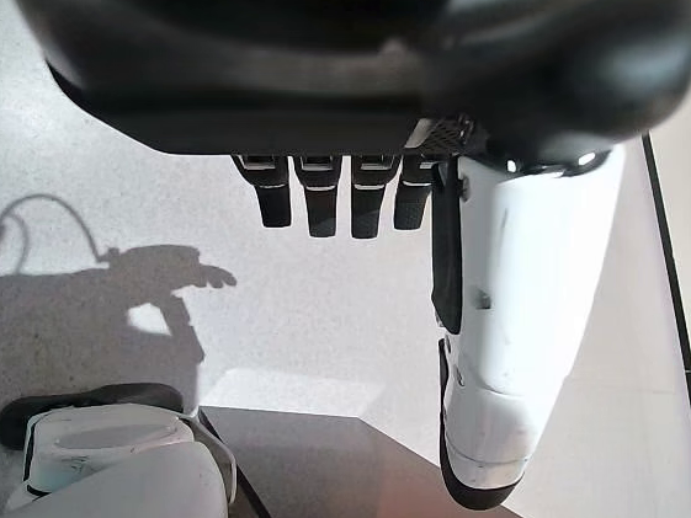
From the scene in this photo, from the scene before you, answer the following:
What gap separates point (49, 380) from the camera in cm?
47.2

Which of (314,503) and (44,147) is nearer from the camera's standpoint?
(314,503)

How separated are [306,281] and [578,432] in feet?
2.954

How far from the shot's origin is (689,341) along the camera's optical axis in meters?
1.487

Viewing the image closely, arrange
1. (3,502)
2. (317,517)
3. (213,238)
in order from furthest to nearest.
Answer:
1. (213,238)
2. (3,502)
3. (317,517)

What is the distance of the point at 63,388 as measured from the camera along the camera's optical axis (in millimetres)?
477

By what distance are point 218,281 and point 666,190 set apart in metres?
1.872

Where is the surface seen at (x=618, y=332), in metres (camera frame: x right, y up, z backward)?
(0.898, -0.243, -1.307)

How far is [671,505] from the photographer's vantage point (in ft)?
4.131

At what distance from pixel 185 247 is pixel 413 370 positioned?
0.472 m

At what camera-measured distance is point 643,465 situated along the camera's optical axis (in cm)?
121.3

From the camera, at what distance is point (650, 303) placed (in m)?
1.483

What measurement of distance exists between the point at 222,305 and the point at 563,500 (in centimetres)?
95.9

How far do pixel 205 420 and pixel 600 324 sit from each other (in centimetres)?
123.9

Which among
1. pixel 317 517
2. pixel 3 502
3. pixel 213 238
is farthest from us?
pixel 213 238

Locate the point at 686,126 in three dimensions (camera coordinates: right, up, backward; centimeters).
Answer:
(138.5, 54.0, -161.1)

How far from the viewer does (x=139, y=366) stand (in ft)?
1.717

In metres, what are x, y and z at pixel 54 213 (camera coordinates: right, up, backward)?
(-0.368, 0.058, -0.509)

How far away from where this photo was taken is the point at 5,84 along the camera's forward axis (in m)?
0.513

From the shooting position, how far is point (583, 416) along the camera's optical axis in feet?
3.603

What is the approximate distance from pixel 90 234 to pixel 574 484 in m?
1.198

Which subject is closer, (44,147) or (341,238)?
(44,147)
